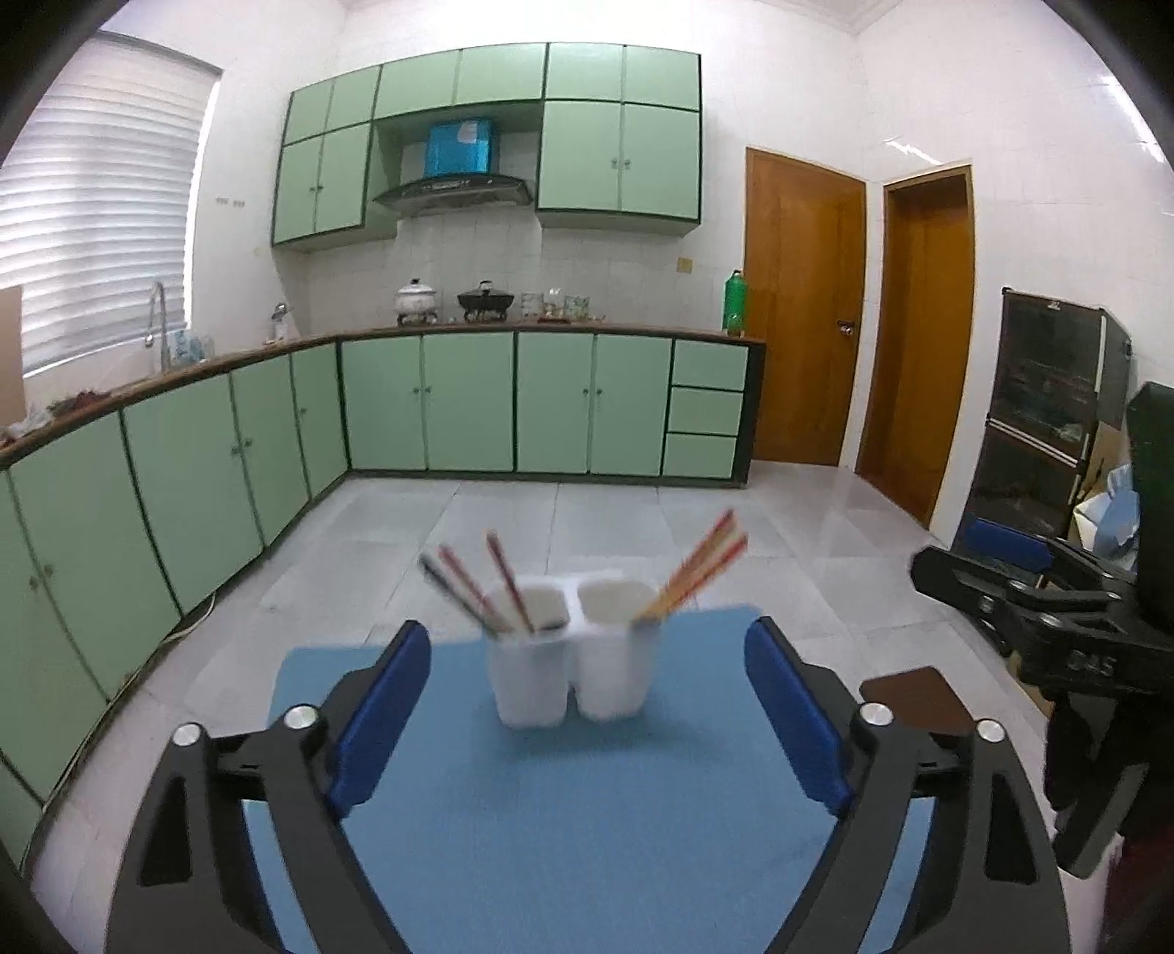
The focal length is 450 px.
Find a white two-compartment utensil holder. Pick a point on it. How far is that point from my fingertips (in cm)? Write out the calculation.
Where the fingertips would meet: pixel (585, 615), depth ≈ 13.1 cm
White two-compartment utensil holder: pixel (601, 657), depth ≈ 35.0 cm
Forward = object depth − fingertip depth = 35.0 − 13.1 = 21.9 cm
Right of the fingertips ≈ 1.3 cm
Down from the fingertips ≈ 9.5 cm
Total distance = √(forward² + right² + down²) = √(21.9² + 1.3² + 9.5²) = 23.9 cm
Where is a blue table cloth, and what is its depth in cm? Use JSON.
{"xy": [666, 829], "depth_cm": 27.7}
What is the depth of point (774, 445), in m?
2.77
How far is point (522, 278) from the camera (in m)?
2.35
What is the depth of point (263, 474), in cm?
142.0
